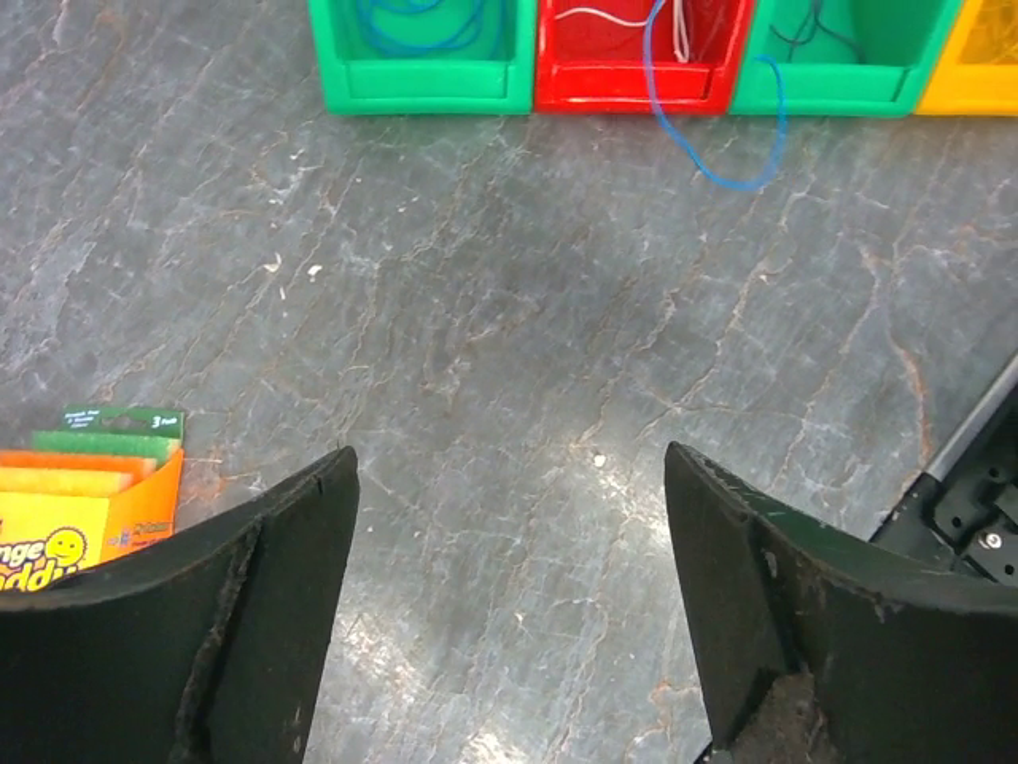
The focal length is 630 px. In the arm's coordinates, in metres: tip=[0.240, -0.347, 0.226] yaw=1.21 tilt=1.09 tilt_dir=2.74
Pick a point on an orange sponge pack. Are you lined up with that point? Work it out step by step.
Orange sponge pack: pixel (86, 502)
Going straight down, the gripper lands at: (491, 498)
Error right in the picture ≈ -0.183 m
Error up in the picture ≈ -0.004 m
Picture right, in the arm's axes = (cos(yaw), sin(yaw)) = (cos(1.21), sin(1.21)) = (0.353, 0.936)
Picture up, in the arm's axes = (-sin(yaw), cos(yaw)) = (-0.936, 0.353)
Move = error right × picture right + error up × picture up = -0.183 × (0.353, 0.936) + (-0.004) × (-0.936, 0.353) = (-0.061, -0.173) m
Target = tip + move = (0.240, -0.347) + (-0.061, -0.173) = (0.179, -0.520) m
Length of the move = √((-0.061)² + (-0.173)²) = 0.183 m
Lined up (within 0.02 m)? 0.183 ≥ 0.02, so no
